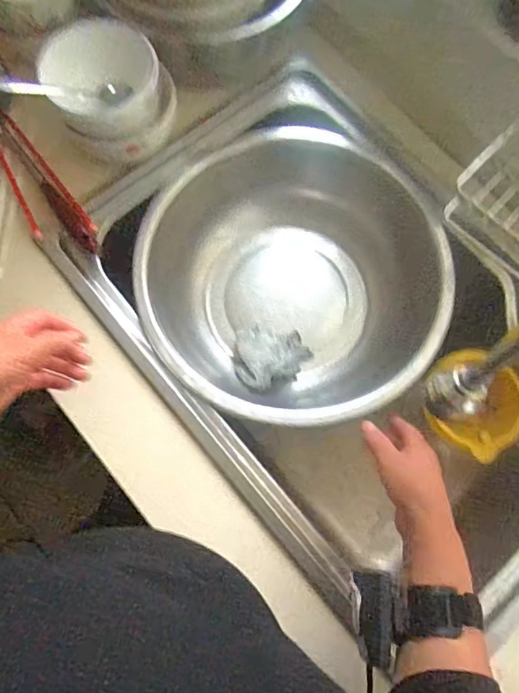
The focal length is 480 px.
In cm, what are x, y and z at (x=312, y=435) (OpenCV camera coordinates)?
(8.0, 13.3, 71.6)

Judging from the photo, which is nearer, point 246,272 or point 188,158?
point 188,158

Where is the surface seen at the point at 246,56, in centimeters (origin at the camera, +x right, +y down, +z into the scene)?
(-1.7, -37.5, 61.8)

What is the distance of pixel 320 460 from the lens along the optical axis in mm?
712

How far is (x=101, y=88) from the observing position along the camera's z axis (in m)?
0.549

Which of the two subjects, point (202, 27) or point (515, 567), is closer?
point (515, 567)

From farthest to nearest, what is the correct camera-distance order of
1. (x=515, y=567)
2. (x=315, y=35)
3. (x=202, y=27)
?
1. (x=315, y=35)
2. (x=202, y=27)
3. (x=515, y=567)

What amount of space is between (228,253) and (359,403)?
11.55 inches

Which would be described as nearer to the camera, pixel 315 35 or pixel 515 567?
pixel 515 567

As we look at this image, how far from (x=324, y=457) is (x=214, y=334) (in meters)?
0.247

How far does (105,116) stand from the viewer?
1.726ft

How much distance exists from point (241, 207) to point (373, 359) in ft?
0.919

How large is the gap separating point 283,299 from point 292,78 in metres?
0.305

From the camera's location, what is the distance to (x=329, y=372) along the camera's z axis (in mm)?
666

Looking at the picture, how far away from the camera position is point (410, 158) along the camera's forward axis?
630 mm

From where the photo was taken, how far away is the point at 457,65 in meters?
0.559

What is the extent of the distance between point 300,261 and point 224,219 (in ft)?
0.416

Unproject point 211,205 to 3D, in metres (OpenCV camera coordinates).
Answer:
(-0.066, -0.194, 0.659)

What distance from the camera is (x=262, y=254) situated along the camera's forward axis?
70.4cm

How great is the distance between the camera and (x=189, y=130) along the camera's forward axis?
63.5cm

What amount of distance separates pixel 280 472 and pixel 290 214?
0.379m

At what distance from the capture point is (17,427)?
18.68 inches

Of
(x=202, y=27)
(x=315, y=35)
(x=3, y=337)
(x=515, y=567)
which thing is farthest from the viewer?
(x=315, y=35)
